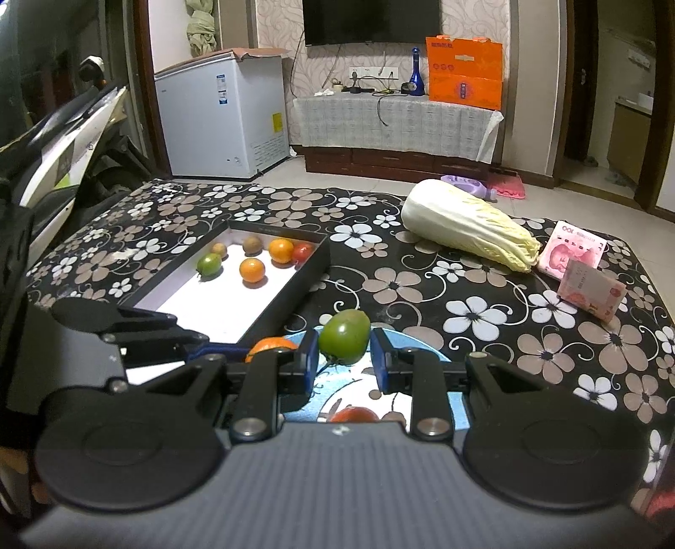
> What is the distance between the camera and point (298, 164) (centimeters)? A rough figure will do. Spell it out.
two hundred twenty-one centimetres
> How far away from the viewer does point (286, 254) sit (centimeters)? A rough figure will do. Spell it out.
forty centimetres
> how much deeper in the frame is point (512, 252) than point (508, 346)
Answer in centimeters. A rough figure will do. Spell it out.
nine centimetres
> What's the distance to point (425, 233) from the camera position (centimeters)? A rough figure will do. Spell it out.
forty-three centimetres
